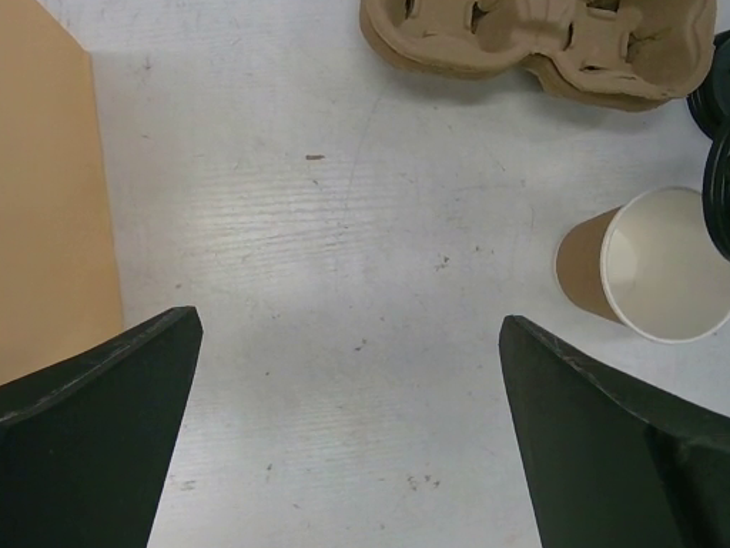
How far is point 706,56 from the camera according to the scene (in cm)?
33.3

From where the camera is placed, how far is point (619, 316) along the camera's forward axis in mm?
314

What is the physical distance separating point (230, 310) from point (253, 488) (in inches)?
4.70

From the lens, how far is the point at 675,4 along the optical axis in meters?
0.35

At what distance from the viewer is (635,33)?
0.37m

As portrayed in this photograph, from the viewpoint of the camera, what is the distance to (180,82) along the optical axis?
14.42 inches

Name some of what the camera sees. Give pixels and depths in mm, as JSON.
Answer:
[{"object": "brown pulp carrier", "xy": [533, 3], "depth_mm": 324}]

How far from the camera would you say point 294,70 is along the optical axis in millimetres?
374

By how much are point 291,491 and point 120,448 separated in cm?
29.4

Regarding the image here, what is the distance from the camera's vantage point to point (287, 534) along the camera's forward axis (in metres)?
0.38

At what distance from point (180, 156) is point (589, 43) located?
0.28 meters

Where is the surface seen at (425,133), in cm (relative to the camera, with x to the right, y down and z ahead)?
(4.2, -9.7, 38.5)

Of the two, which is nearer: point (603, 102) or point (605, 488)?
point (605, 488)

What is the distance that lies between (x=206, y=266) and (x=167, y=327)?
0.25 meters

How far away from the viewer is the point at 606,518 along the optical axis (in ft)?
0.28

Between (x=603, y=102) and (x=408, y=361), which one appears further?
(x=408, y=361)

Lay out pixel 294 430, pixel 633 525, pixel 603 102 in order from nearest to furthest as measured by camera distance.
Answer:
pixel 633 525, pixel 603 102, pixel 294 430

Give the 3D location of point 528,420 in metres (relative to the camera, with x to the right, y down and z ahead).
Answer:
(0.036, 0.033, 0.126)
